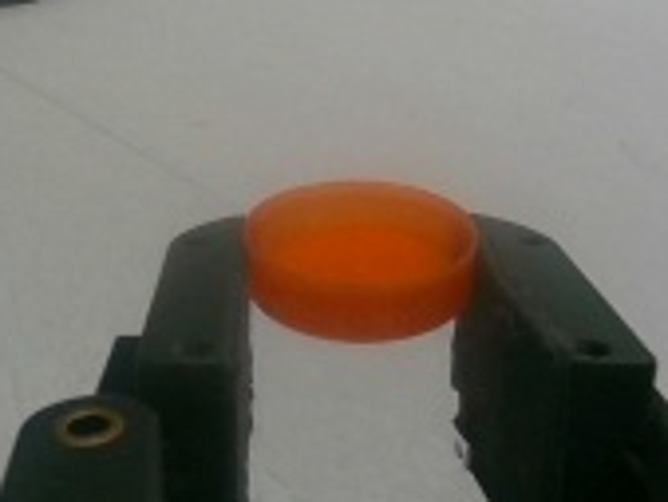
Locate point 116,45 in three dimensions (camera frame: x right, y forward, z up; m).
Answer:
(-0.064, 0.248, 0.060)

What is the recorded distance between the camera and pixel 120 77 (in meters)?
0.237

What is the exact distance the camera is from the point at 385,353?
0.176 meters

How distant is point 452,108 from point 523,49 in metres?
0.041

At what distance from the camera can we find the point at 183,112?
8.96 inches

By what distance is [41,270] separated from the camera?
184mm

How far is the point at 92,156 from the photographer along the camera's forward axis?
0.212m

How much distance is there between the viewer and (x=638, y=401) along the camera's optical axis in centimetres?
7.3

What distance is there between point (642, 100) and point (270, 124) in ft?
0.346

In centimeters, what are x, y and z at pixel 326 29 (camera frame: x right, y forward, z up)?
(-0.3, 26.1, 6.7)

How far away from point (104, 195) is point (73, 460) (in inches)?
5.75

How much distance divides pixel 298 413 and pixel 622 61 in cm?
16.0

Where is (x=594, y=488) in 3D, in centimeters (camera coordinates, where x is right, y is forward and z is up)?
(2.2, 7.5, -2.0)

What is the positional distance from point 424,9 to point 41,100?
12.3cm

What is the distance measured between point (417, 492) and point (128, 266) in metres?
0.079

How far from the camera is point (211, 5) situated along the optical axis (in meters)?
0.267

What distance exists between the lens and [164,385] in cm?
7.1

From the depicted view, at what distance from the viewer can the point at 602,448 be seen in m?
0.074
